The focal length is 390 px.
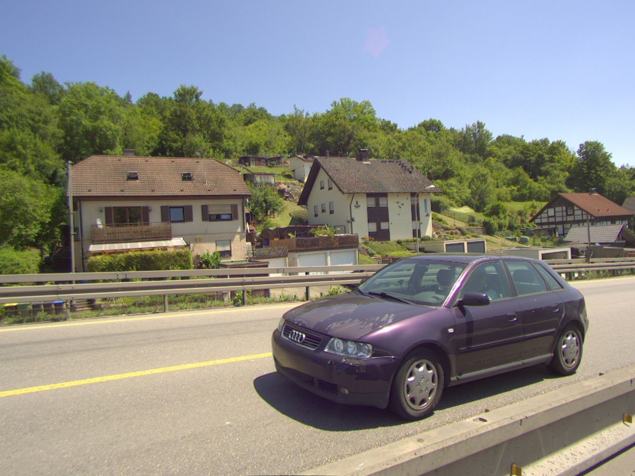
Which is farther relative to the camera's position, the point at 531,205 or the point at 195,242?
the point at 531,205

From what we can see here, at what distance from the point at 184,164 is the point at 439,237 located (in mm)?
27337

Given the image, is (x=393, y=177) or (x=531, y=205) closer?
(x=393, y=177)

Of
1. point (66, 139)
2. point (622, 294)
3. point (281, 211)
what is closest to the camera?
point (622, 294)

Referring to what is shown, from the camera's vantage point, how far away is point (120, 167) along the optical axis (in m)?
29.8

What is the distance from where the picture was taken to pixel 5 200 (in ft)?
79.9

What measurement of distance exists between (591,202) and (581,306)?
2851 inches

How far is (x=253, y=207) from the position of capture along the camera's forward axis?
45.1 metres

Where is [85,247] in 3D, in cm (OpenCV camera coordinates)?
(-1616, 62, 2630)

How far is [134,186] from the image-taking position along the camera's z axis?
92.3ft

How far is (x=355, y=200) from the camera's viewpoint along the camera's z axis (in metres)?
44.6

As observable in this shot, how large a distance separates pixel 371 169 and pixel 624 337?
4307 cm

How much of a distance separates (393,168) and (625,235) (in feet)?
111

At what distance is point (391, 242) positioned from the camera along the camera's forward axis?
1712 inches

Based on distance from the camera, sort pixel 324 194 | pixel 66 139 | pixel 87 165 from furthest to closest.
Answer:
1. pixel 66 139
2. pixel 324 194
3. pixel 87 165

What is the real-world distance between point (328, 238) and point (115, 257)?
667 inches

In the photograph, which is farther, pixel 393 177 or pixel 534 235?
pixel 534 235

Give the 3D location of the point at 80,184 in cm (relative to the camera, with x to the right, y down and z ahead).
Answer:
(-1668, -361, 2664)

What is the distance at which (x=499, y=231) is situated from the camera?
2419 inches

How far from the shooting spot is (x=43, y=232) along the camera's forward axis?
27682 millimetres

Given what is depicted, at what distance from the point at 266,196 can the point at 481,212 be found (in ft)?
148

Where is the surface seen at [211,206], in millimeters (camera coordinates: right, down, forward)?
(-8403, -2355, 30525)

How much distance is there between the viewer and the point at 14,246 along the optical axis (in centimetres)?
2527
